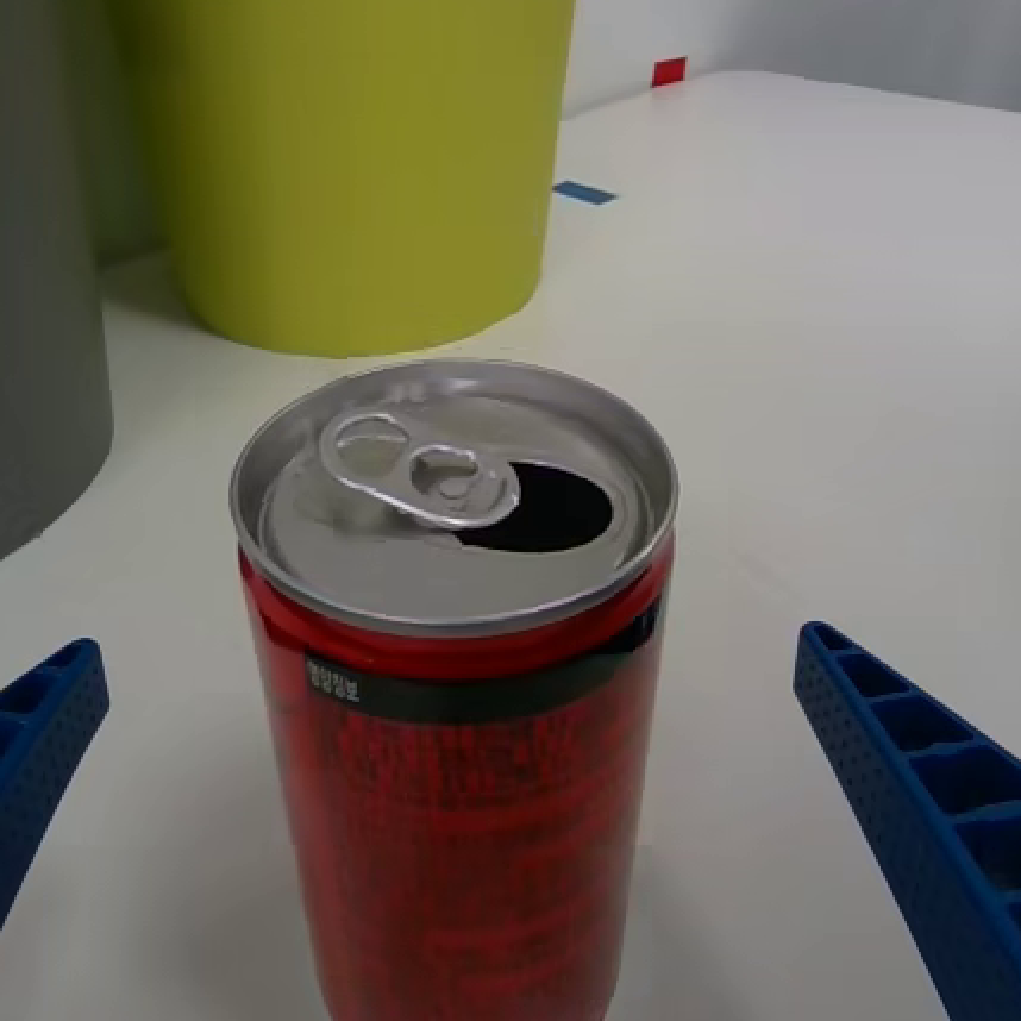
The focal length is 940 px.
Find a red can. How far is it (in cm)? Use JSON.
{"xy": [460, 629], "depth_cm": 9.0}
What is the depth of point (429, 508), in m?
0.106
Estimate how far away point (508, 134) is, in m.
0.327
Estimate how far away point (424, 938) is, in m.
0.117
